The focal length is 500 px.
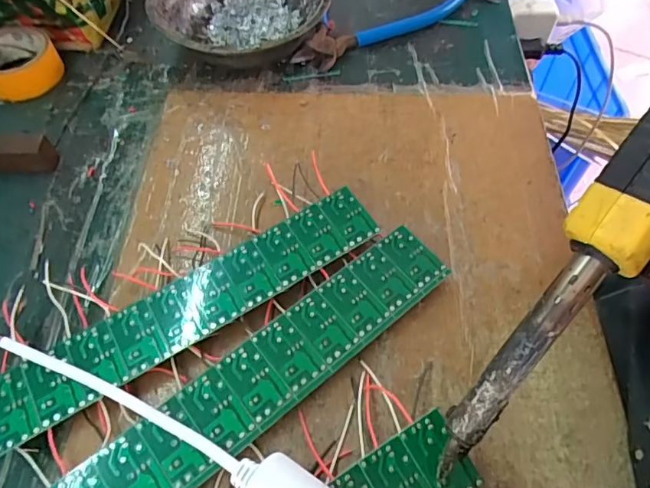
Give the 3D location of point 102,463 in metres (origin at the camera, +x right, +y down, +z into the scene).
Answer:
(-0.094, 0.093, 0.221)

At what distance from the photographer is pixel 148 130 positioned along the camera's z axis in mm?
341

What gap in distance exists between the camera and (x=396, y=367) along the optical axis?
0.253m

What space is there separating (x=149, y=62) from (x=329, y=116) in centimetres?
14.6

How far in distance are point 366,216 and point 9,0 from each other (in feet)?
0.964

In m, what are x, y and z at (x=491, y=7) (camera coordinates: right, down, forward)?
(0.138, -0.197, 0.406)

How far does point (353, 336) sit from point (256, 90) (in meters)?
0.198

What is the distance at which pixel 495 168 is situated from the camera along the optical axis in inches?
12.43

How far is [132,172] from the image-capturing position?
32.3 centimetres

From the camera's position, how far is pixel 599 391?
24.3 cm

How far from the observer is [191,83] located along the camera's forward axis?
36.4 cm

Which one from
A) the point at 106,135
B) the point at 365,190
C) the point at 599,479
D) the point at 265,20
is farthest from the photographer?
the point at 265,20

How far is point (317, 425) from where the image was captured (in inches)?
9.45

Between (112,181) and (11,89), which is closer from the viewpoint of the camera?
(112,181)

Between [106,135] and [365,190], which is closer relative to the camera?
[365,190]

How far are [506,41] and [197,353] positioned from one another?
1.048 feet

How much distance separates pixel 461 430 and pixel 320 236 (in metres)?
0.124

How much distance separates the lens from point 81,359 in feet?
0.806

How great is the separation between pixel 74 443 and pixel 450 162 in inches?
10.09

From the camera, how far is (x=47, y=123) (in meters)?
0.349

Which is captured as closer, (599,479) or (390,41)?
(599,479)

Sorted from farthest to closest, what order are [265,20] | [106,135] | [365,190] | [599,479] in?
[265,20]
[106,135]
[365,190]
[599,479]

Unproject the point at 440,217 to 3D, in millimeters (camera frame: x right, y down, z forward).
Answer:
(69, -16, 297)
